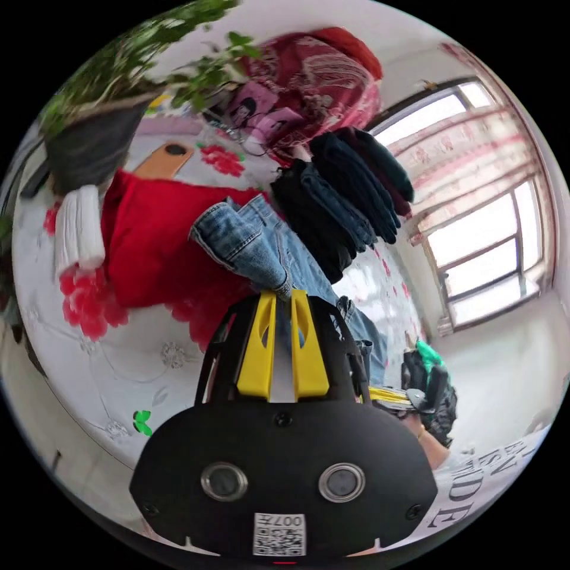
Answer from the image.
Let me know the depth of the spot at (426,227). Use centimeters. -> 113.5 cm
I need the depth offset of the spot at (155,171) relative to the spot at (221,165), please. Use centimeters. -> -12.9 cm
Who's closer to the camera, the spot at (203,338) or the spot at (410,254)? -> the spot at (203,338)
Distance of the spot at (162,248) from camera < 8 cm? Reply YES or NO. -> NO
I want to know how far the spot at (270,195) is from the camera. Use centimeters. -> 41.6 cm
